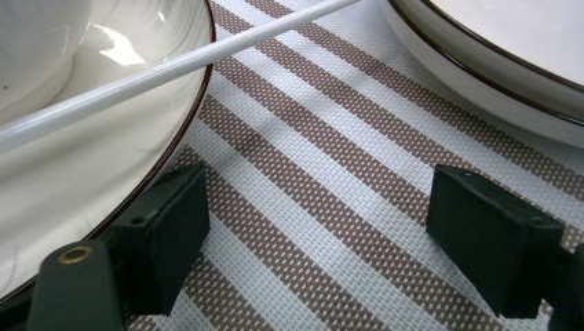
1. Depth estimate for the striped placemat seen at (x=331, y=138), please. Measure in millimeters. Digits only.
119
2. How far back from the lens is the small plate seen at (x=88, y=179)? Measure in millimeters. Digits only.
101
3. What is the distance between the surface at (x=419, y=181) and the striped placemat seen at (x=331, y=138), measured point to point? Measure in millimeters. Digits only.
36
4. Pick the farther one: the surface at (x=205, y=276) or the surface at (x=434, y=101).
surface at (x=434, y=101)
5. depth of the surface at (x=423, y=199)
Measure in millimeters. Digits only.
106
